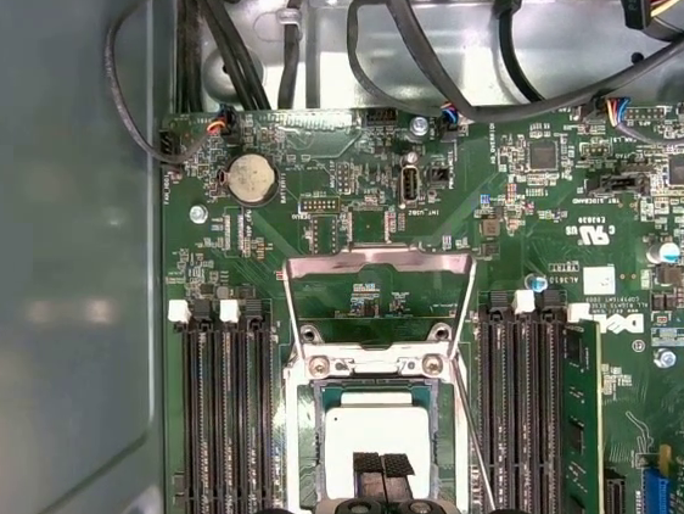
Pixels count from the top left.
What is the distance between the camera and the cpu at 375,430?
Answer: 192 millimeters
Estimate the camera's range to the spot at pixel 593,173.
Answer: 202 millimeters
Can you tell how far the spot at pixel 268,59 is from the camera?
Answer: 227 millimeters
